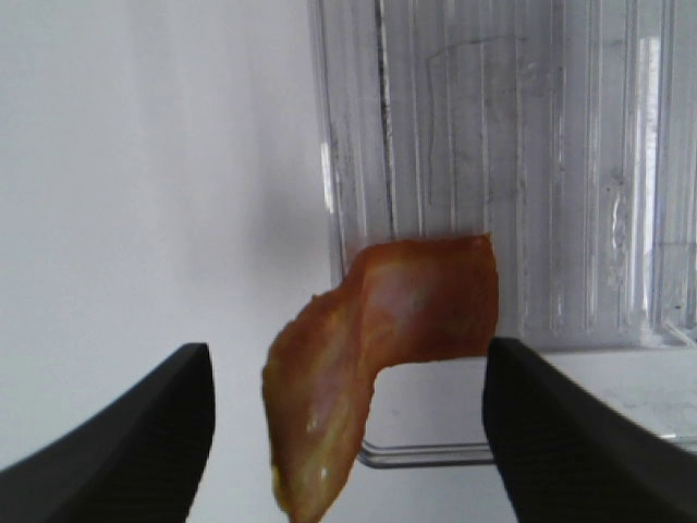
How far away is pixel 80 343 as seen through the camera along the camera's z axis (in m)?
0.198

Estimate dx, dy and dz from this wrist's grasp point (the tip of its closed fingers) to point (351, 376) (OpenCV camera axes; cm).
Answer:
(0.1, 0.3, 1.4)

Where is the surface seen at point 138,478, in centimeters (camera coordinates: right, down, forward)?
(-3.1, 3.6, 8.1)

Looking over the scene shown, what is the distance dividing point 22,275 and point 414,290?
0.458ft

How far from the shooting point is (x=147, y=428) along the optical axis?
85 mm

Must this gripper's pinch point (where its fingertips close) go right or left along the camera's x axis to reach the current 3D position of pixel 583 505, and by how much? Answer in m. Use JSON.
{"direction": "right", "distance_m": 0.034}

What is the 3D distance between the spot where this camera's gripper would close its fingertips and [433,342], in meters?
0.073

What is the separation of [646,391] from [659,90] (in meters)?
0.104

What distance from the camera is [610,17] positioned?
168 mm

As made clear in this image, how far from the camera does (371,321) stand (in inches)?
6.94

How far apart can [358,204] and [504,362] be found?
9.0 cm

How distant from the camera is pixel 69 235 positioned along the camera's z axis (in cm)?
19.0

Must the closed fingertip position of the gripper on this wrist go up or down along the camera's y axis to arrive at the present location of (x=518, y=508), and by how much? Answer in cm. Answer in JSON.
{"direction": "down", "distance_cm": 1.9}

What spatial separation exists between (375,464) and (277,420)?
4.56 inches

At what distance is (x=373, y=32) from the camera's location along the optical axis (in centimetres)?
17.2

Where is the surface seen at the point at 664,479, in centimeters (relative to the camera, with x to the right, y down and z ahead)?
(4.0, 3.0, 6.7)

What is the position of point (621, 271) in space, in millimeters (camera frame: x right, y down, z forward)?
(93, 12, 184)

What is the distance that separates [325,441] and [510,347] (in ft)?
0.145

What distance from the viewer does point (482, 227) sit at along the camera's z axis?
7.22 inches

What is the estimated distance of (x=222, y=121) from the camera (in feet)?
0.591

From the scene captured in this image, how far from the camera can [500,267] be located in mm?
186

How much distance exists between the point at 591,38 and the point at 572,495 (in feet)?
0.462

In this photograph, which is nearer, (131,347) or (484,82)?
(484,82)

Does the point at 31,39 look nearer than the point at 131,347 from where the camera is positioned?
Yes
